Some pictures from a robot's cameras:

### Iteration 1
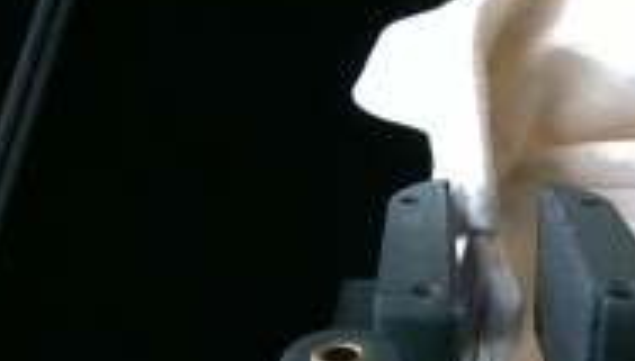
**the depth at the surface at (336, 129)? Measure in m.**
Around 1.28 meters.

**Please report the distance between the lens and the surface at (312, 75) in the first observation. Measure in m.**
Somewhere near 1.26 meters.

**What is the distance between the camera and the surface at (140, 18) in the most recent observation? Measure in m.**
1.15 meters.


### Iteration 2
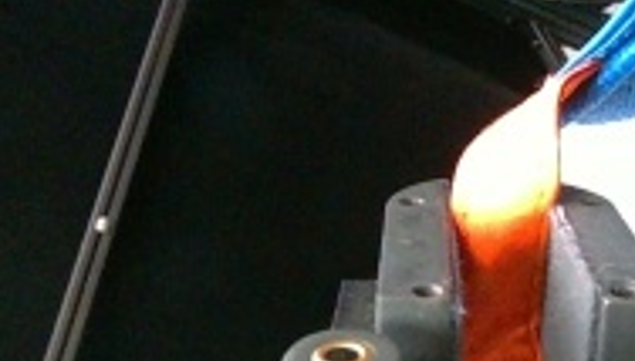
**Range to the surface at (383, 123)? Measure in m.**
Somewhere near 1.55 meters.


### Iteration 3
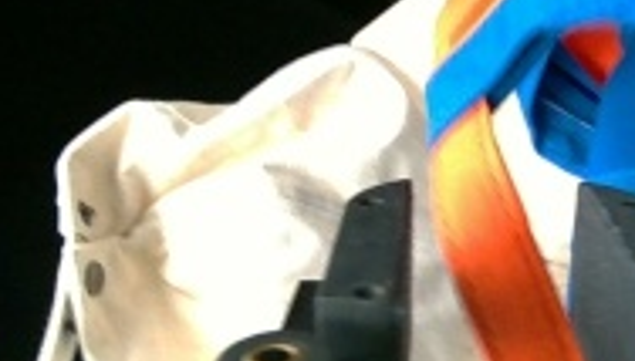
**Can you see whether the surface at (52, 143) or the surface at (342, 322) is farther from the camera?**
The surface at (52, 143) is further.

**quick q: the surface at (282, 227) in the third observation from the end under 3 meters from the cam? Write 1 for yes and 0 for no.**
1

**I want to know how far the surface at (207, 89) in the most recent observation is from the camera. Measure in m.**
Close to 1.51 meters.

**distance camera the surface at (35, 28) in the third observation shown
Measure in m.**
About 1.38 meters from the camera.

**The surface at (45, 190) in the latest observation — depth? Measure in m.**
About 1.32 meters.

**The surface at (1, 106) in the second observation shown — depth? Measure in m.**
I'd estimate 1.28 meters.

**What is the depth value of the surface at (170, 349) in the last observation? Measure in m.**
Looks like 0.29 meters.

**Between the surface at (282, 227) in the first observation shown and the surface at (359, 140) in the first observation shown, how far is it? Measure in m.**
Around 0.21 meters.

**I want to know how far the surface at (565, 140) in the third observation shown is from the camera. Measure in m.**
0.22 meters or so.

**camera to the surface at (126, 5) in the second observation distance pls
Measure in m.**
Approximately 1.40 meters.

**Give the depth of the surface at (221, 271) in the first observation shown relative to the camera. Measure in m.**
The depth is 1.22 meters.

